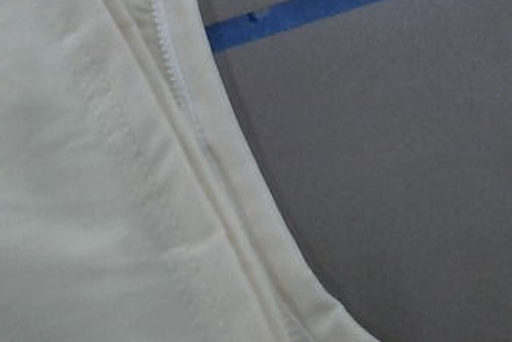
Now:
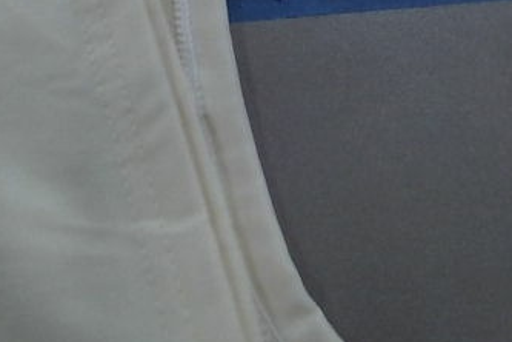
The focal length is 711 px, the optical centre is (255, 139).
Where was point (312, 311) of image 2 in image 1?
[334, 307]
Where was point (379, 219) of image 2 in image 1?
[380, 208]
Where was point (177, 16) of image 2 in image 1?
[165, 58]
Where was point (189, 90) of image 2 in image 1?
[188, 126]
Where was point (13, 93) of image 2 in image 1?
[36, 161]
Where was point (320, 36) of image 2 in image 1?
[298, 47]
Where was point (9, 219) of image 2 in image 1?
[56, 275]
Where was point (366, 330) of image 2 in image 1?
[386, 312]
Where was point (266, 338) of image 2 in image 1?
[296, 336]
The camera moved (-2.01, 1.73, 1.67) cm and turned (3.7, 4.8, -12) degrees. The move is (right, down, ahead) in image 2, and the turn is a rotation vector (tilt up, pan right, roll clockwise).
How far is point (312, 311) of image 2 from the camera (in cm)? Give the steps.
Match in image 1: (334, 307)
Lens distortion: small
Corrected for the turn = (334, 307) rotated by (-3.7, -4.8, 12) degrees = (233, 362)
Shift in x = 233 - 312 = -79 px
Pixels from centre = 233 - 255 = -22 px
Depth = (focal length * move right - pixels from centre * move ahead) / shift = (711 * (-2.01) - (-22) * 1.67) / (-79) = (-1429.11 - (-36.74)) / (-79) = -1392.37 / (-79) = 17.6 cm
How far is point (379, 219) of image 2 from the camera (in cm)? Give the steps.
Match in image 1: (380, 208)
Lens distortion: small
Corrected for the turn = (380, 208) rotated by (-3.7, -4.8, 12) degrees = (299, 272)
Shift in x = 299 - 379 = -80 px
Pixels from centre = 299 - 255 = 44 px
Depth = (focal length * move right - pixels from centre * move ahead) / shift = (711 * (-2.01) - 44 * 1.67) / (-80) = (-1429.11 - 73.48) / (-80) = -1502.59 / (-80) = 18.8 cm
